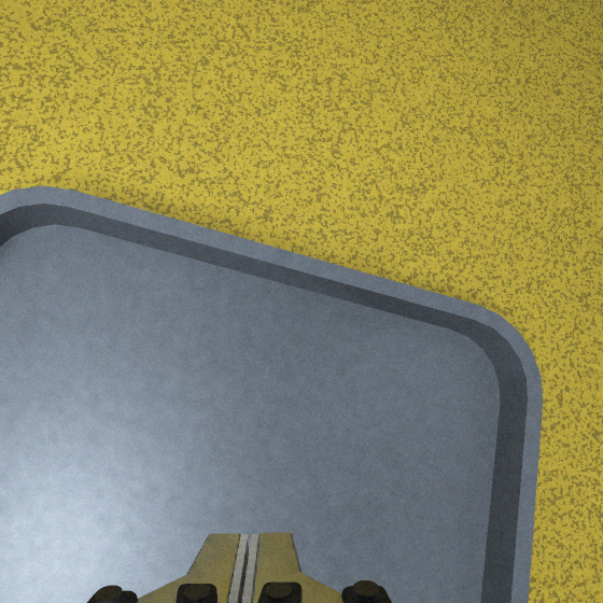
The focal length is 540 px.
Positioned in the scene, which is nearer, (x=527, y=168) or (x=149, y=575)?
(x=149, y=575)

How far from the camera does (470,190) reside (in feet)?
0.970

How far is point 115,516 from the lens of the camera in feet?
0.707

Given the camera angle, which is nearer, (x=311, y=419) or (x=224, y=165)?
(x=311, y=419)

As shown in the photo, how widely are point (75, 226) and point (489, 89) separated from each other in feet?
0.788

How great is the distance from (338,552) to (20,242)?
190 mm

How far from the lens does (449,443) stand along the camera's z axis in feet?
0.830

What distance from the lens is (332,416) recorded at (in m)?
0.244

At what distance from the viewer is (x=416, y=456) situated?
0.814 feet

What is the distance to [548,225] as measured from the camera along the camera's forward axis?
0.301 m

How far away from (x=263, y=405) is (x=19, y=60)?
19.9 centimetres

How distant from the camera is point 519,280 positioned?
0.288m

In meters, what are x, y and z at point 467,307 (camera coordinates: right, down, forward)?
(0.076, 0.003, 0.248)

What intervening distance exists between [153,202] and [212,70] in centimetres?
8.0

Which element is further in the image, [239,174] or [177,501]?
[239,174]

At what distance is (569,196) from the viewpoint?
309 mm

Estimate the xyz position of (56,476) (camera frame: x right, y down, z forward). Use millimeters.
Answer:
(-97, 69, 214)

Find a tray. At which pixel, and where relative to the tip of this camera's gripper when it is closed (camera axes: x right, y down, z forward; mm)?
[249,412], offset (-12, -8, 117)
